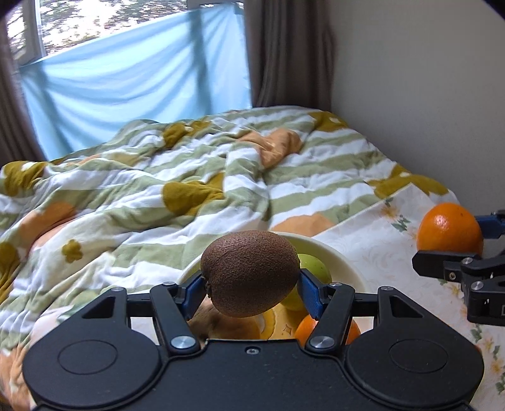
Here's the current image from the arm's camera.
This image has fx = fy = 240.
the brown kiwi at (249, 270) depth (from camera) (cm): 11
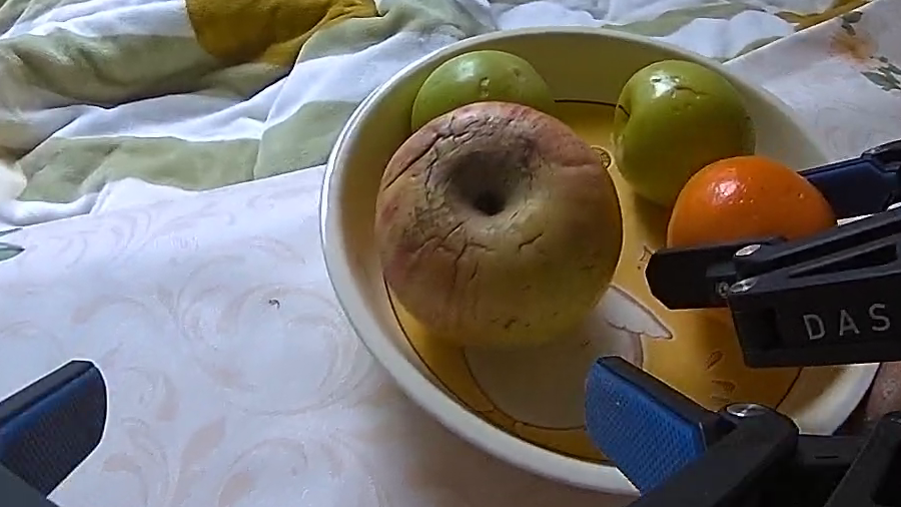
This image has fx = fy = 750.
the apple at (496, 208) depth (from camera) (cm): 19
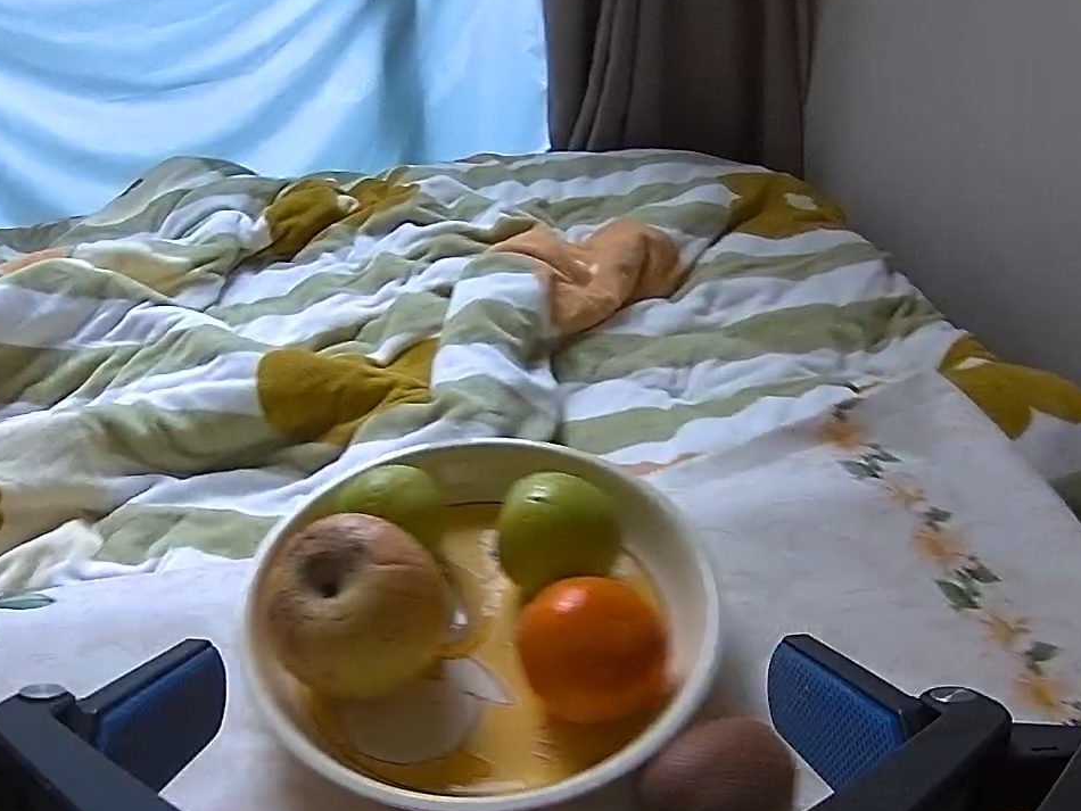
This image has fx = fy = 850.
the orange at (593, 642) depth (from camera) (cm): 29
